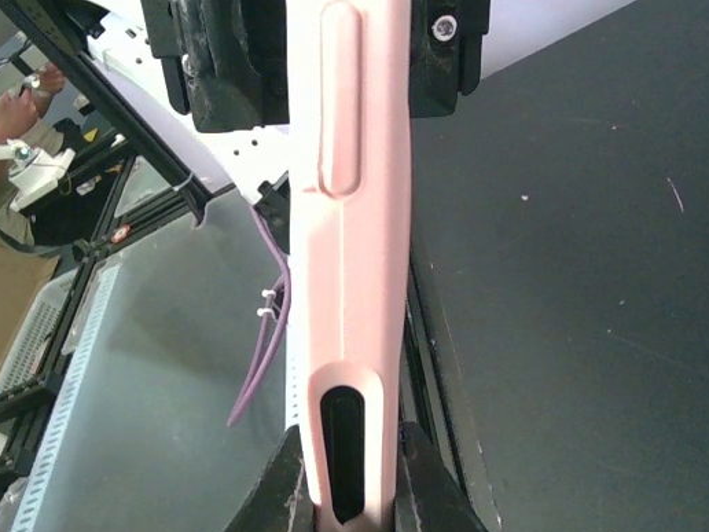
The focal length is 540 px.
quick q: point [19, 377] under 60 centimeters from the cam? -> no
is point [177, 77] nearer to camera compared to point [543, 282] -> yes
If I'm looking through this camera, how far away is point [63, 15]? -> about 40.4 centimeters
Pick the nearer of point [422, 425] and point [154, 139]. -> point [422, 425]
What depth does the camera see point [586, 491] at? -> about 34.9 centimeters
Estimate the distance that separates point [422, 425] and point [19, 377]. -> about 105.9 centimeters
